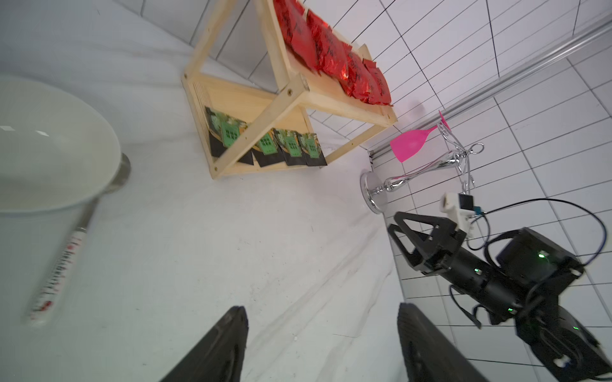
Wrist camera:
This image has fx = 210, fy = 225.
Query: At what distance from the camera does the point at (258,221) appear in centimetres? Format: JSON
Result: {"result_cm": 39.3}
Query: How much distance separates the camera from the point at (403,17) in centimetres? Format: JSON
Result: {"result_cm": 47.0}
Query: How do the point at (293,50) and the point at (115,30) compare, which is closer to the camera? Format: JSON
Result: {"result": "point at (293,50)"}
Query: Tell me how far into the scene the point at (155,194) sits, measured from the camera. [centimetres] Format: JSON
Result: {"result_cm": 28.8}
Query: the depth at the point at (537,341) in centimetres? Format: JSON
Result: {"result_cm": 25.7}
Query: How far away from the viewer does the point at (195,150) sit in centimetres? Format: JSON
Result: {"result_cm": 34.9}
